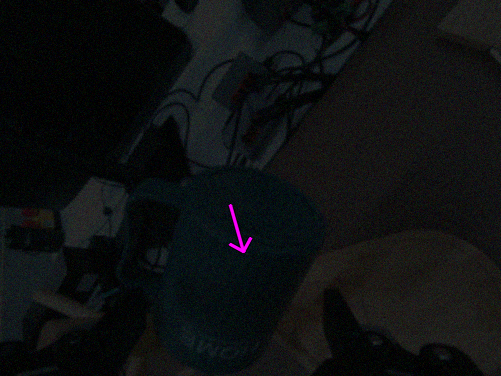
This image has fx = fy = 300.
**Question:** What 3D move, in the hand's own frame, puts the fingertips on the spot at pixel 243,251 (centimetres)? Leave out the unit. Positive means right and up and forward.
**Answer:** (+0.7, +4.0, -3.2)

